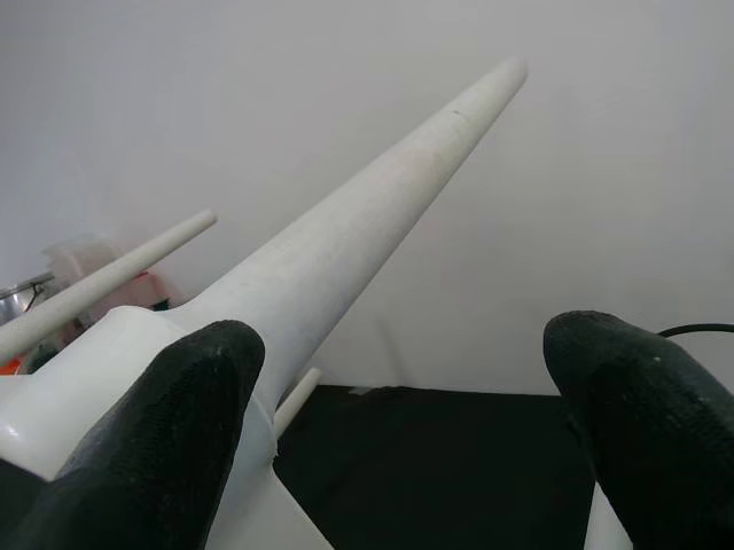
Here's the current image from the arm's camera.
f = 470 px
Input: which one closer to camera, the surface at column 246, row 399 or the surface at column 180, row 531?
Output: the surface at column 180, row 531
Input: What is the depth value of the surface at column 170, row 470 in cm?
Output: 6.3 cm
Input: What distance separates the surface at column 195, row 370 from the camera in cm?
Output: 7.4 cm
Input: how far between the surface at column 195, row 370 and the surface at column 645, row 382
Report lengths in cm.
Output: 6.9 cm
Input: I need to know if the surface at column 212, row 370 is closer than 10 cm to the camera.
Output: yes
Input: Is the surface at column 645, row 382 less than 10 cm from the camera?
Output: yes
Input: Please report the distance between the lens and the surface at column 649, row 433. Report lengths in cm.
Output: 6.7 cm
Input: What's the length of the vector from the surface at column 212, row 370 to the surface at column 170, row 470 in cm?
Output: 1.7 cm
